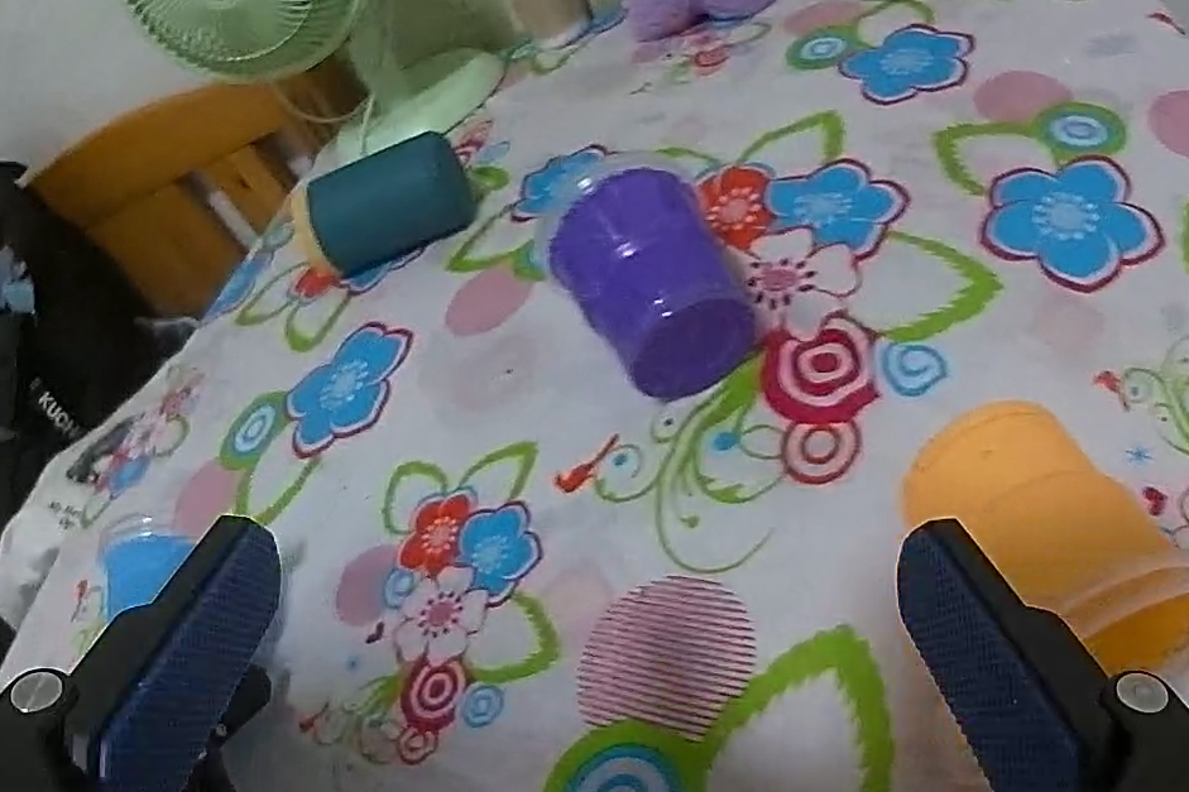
<question>As a shutter curtain closes across the frame starting from the left, which is hidden last, the orange cup at (1063, 532) or the purple cup at (658, 274)? Answer in JSON.</question>
<answer>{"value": "the orange cup"}</answer>
<question>First claim: the orange cup at (1063, 532) is nearer the camera than the purple cup at (658, 274). Second claim: the purple cup at (658, 274) is nearer the camera than the orange cup at (1063, 532). Which is true, the first claim or the second claim? Answer in JSON.</question>
<answer>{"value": "the first claim"}</answer>
<question>If this photo were mirrored by mistake, on which side of the purple cup at (658, 274) would the orange cup at (1063, 532) appear, left or right? Answer in JSON.</question>
<answer>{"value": "left"}</answer>
